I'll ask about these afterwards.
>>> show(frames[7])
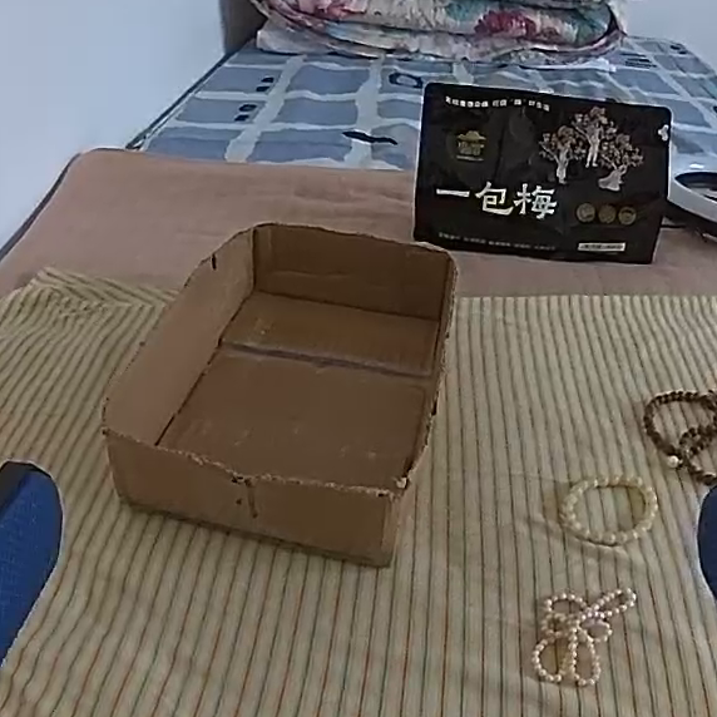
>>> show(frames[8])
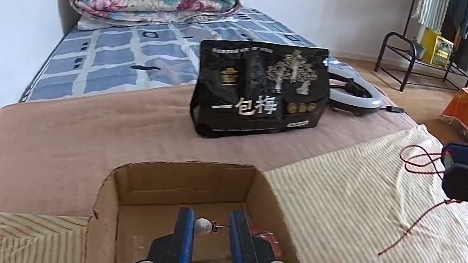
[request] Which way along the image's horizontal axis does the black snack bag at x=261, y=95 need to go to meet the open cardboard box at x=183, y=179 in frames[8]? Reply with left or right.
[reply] left
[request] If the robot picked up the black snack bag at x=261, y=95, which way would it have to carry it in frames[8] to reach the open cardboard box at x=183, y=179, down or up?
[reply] down
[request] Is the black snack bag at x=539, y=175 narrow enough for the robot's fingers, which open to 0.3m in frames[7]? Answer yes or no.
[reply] yes
